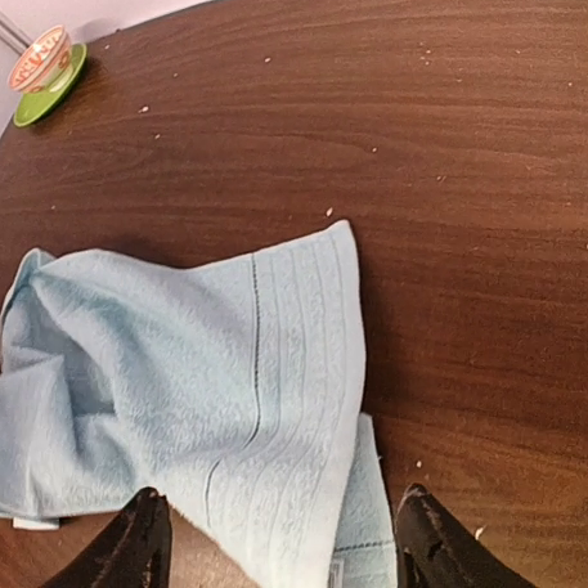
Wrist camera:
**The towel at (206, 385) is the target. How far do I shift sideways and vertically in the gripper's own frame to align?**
left: 4.3 cm, then down: 7.5 cm

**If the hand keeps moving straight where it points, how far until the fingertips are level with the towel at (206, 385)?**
14.5 cm

